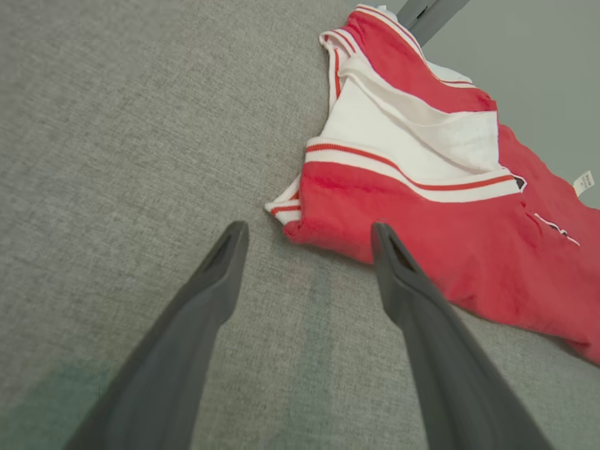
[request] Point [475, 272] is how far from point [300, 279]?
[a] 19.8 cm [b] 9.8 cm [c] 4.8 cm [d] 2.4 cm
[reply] b
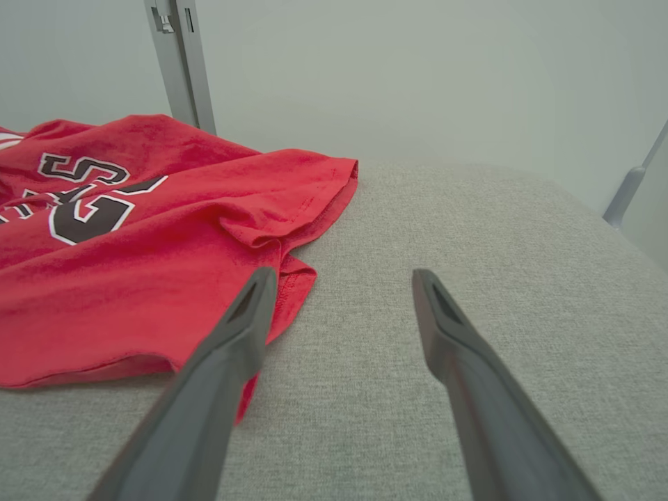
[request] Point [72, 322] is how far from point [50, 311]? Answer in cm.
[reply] 1.8 cm
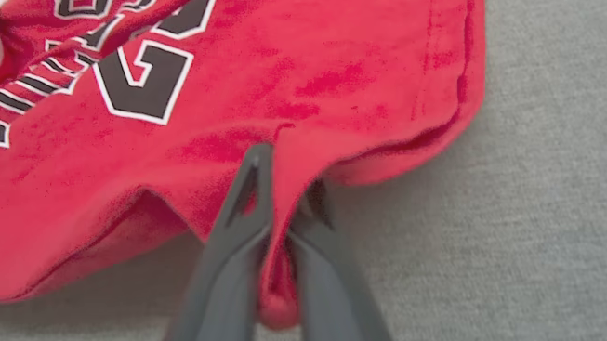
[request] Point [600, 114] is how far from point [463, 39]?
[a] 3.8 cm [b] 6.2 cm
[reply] b
